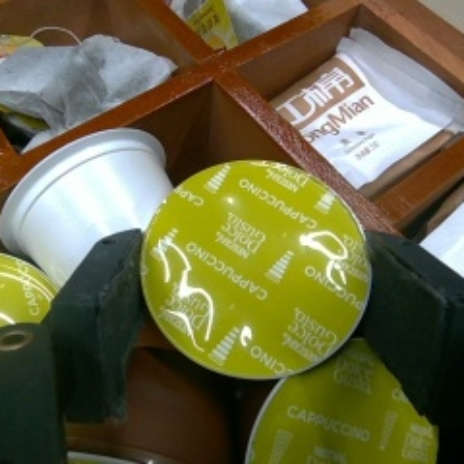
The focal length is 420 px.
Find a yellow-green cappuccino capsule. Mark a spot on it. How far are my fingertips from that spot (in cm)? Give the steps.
Where the fingertips would meet: at (247, 256), depth ≈ 11.2 cm
Yellow-green cappuccino capsule: at (231, 240), depth ≈ 9.9 cm
Ahead = object depth − fingertip depth = 9.9 − 11.2 = -1.3 cm
Right of the fingertips ≈ -0.5 cm
Down from the fingertips ≈ -0.4 cm
Total distance = √(ahead² + right² + down²) = √((-1.3)² + (-0.5)² + (-0.4)²) = 1.4 cm
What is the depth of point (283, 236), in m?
0.098
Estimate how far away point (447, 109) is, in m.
0.133
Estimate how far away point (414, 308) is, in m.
0.070
